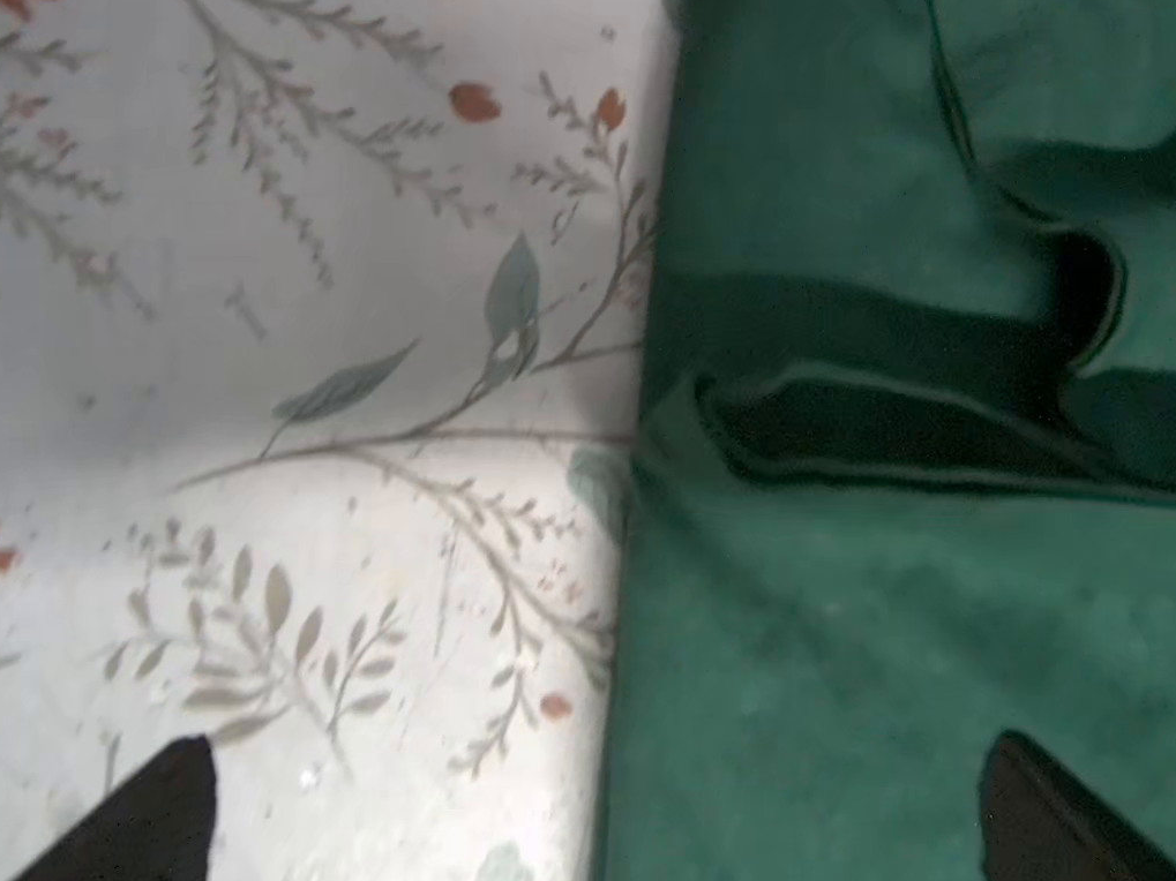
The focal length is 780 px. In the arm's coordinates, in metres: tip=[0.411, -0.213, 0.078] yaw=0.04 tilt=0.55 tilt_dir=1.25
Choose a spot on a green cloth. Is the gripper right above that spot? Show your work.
Green cloth: at (1128, 311)
Spot straight below the gripper: (520, 627)
Error right in the image ≈ 0.115 m
Error up in the image ≈ 0.057 m
Image right, in the arm's axes = (cos(yaw), sin(yaw)) = (cos(0.04), sin(0.04)) = (0.999, 0.040)
Image up, in the arm's axes = (-sin(yaw), cos(yaw)) = (-0.040, 0.999)
Move = error right × image right + error up × image up = 0.115 × (0.999, 0.040) + 0.057 × (-0.040, 0.999) = (0.113, 0.062) m
New position = tip + move = (0.411, -0.213) + (0.113, 0.062) = (0.524, -0.151) m
Distance to move = √(0.113² + 0.062²) = 0.129 m
Lined up (within 0.02 m)? 0.129 ≥ 0.02, so no
